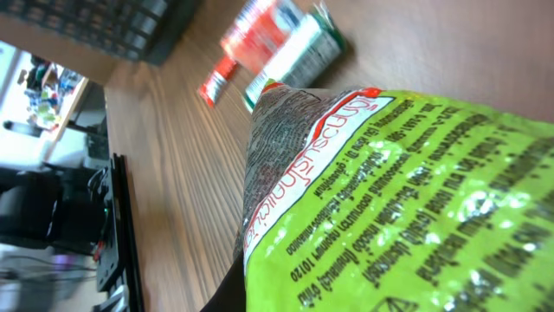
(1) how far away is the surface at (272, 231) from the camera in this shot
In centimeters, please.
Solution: 6.5 cm
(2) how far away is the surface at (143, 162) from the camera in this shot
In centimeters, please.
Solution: 46.1 cm
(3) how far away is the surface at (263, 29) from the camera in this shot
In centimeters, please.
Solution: 25.4 cm
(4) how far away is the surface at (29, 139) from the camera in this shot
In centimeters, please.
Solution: 199.1 cm
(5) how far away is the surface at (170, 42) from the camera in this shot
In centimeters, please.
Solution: 51.3 cm
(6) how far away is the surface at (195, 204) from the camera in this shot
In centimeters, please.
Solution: 32.4 cm
